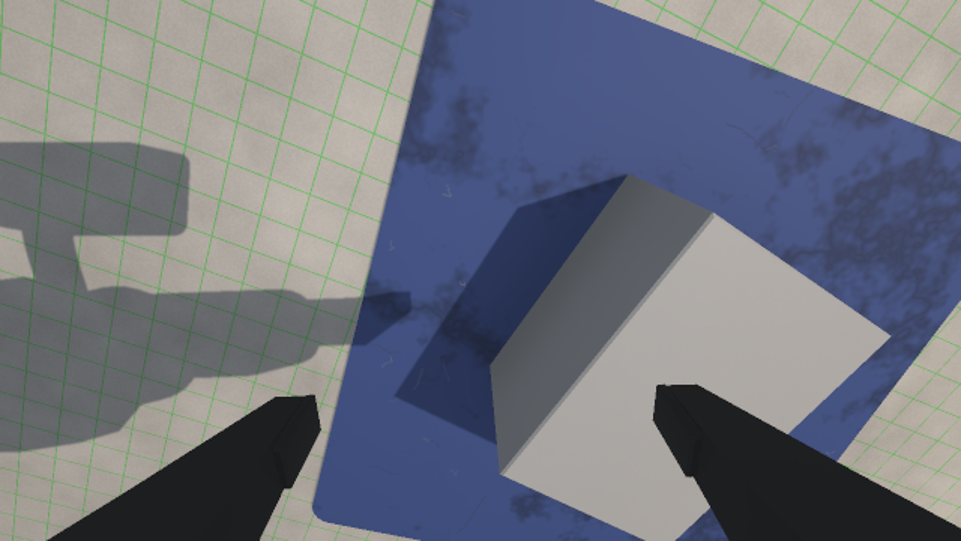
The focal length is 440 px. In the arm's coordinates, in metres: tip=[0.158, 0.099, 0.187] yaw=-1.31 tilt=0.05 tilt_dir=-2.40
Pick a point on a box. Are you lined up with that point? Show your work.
Box: pixel (652, 328)
Going straight down, the gripper lands at: (475, 252)
Gap right in the picture ≈ 0.049 m
Gap up in the picture ≈ -0.003 m
Picture right, in the arm's axes = (cos(yaw), sin(yaw)) = (cos(-1.31), sin(-1.31)) = (0.258, -0.966)
Picture up, in the arm's axes = (-sin(yaw), cos(yaw)) = (0.966, 0.258)
Move = gap right · picture right + gap up · picture up = 0.049 · (0.258, -0.966) + (-0.003) · (0.966, 0.258) = (0.010, -0.048) m
New position = tip + move = (0.158, 0.099) + (0.010, -0.048) = (0.168, 0.051) m
Length of the move = √(0.010² + (-0.048)²) = 0.049 m
Lined up (within 0.02 m)? 0.049 ≥ 0.02, so no
